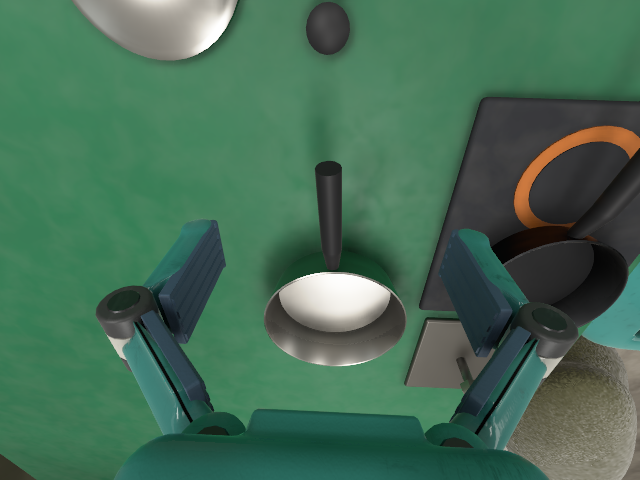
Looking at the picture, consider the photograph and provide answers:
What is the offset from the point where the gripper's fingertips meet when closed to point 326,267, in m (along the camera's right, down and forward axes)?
(0.002, 0.028, 0.218)

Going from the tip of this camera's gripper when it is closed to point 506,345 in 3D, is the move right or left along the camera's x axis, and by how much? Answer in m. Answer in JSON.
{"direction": "right", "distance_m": 0.044}

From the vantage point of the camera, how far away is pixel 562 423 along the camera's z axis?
48.07 inches

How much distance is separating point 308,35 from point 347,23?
33 mm

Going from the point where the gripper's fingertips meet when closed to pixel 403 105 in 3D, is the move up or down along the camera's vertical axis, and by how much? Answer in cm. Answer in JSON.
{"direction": "up", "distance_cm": 12.9}

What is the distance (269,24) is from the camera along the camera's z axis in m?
0.26

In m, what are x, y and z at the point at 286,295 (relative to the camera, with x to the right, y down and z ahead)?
(-0.047, 0.078, 0.439)

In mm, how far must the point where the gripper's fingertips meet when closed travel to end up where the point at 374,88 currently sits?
211

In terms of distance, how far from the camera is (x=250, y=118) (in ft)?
1.00

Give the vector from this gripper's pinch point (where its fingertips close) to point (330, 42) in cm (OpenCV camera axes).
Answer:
(0.3, -16.4, 11.8)

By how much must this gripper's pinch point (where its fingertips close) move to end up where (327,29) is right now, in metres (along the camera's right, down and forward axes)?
(0.000, -0.171, 0.113)

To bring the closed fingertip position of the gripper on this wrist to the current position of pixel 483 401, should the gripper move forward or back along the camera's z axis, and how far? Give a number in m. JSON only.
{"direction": "back", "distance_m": 0.066}

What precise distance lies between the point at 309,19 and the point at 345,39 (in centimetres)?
3.2

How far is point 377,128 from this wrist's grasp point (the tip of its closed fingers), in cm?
21.0

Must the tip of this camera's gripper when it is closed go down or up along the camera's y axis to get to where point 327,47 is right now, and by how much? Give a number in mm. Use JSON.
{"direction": "up", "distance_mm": 162}

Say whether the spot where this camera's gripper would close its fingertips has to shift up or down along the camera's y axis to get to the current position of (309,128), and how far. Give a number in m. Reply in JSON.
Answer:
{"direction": "up", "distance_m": 0.113}

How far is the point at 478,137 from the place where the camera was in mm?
297

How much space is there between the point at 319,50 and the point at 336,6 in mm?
32

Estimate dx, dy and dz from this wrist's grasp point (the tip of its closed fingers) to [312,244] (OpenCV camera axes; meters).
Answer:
(-0.015, 0.003, 0.255)

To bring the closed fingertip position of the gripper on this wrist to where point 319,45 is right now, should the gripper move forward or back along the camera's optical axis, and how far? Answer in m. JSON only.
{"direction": "forward", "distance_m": 0.121}
